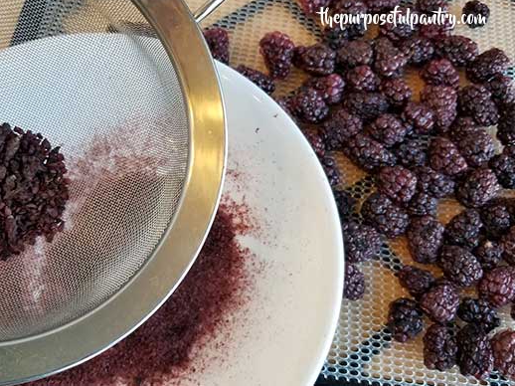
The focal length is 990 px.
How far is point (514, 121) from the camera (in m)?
0.41
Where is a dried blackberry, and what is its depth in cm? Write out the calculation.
Pixel: (474, 352)
Edge pixels: (468, 324), (479, 378)
Size in the image = √((479 - 468)² + (378 - 324)²) = 55 px
True size ≈ 2.1 cm
Depth = focal length × true size / size in the image = 990 × 2.1 / 55 = 37.8 cm
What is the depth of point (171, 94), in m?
0.37
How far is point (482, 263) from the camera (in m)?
0.40
